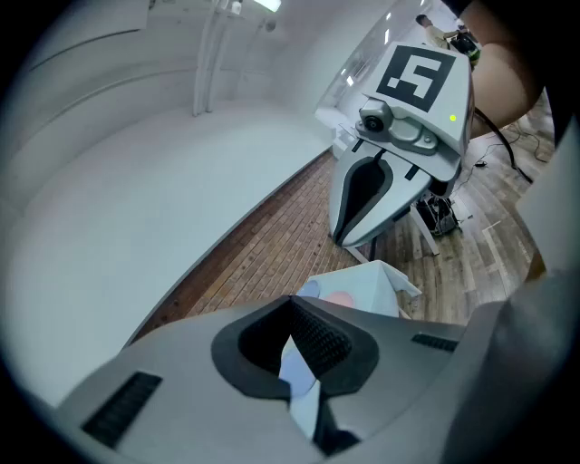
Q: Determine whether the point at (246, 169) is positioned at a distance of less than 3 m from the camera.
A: yes
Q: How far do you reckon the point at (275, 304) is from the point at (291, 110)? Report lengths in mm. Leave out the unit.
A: 3667
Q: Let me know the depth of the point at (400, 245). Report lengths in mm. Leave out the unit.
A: 1473
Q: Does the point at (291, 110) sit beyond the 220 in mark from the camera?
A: no
